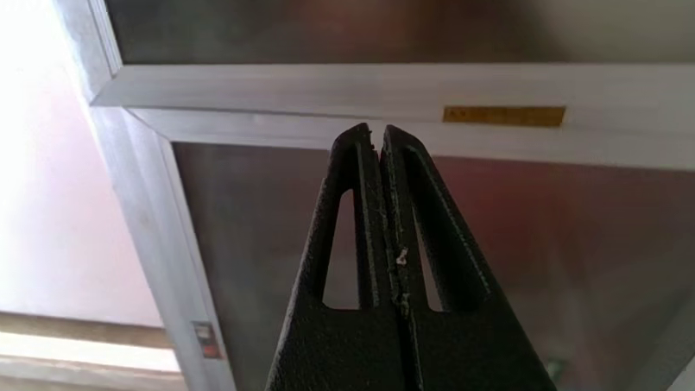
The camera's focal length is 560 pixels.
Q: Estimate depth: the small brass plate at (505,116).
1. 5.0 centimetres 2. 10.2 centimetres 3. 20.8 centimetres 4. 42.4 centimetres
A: 4
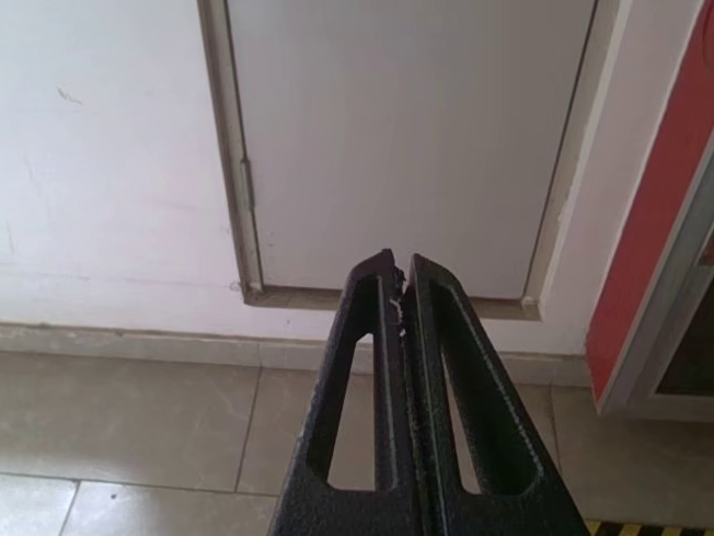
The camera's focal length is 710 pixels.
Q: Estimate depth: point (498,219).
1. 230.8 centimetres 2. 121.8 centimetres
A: 2
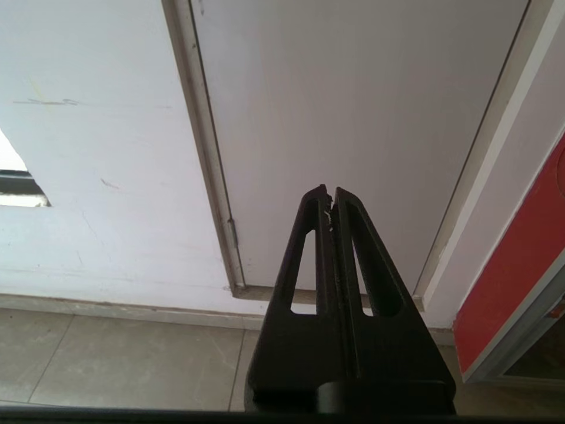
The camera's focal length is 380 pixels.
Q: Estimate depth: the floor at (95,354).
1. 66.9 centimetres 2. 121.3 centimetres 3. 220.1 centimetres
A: 2
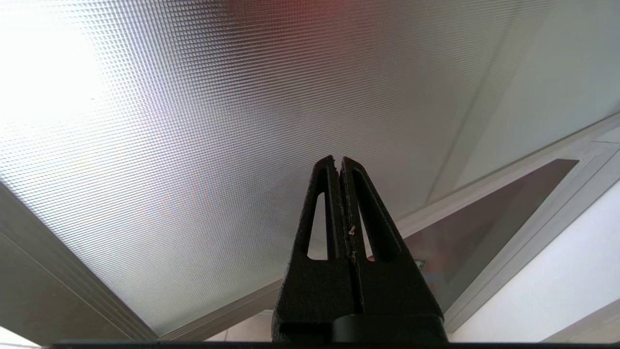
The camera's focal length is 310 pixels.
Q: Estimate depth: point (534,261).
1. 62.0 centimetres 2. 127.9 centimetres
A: 1
